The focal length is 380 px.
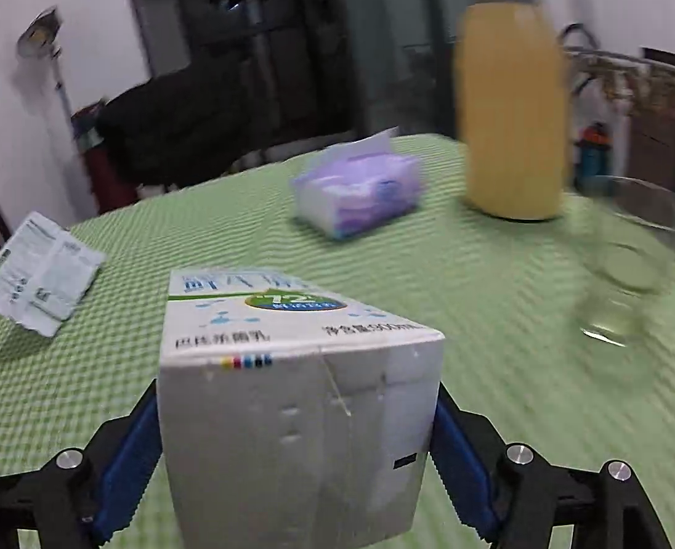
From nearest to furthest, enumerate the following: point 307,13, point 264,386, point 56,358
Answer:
point 264,386 < point 56,358 < point 307,13

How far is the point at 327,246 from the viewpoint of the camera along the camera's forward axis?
408 mm

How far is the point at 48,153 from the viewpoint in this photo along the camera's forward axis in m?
1.403

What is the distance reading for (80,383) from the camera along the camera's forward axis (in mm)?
269

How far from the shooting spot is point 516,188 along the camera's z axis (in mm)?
387

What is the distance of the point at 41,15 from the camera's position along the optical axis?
1.057 meters

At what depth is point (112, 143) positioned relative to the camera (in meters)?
1.019

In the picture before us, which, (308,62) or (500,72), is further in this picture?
(308,62)

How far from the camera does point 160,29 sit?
262.4 cm

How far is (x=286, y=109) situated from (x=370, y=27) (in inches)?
67.82

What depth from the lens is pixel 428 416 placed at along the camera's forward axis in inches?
3.67

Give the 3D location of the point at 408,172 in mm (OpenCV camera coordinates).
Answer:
(85, -119, 432)

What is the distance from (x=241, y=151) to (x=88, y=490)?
3.756 feet

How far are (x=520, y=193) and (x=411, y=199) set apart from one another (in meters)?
0.134

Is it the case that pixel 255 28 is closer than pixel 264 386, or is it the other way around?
pixel 264 386

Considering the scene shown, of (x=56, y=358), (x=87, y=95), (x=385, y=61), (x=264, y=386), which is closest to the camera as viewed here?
(x=264, y=386)

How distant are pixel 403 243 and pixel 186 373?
1.125ft

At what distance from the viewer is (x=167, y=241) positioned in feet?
1.599

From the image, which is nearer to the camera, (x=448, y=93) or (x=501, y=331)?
(x=501, y=331)

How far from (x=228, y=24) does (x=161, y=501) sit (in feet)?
12.106

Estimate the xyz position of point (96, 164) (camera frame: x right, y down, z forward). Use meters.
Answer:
(-1.096, -0.517, 1.445)

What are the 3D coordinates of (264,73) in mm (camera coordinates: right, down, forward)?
(-636, -1877, 3149)

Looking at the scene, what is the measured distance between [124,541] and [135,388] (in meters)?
0.132
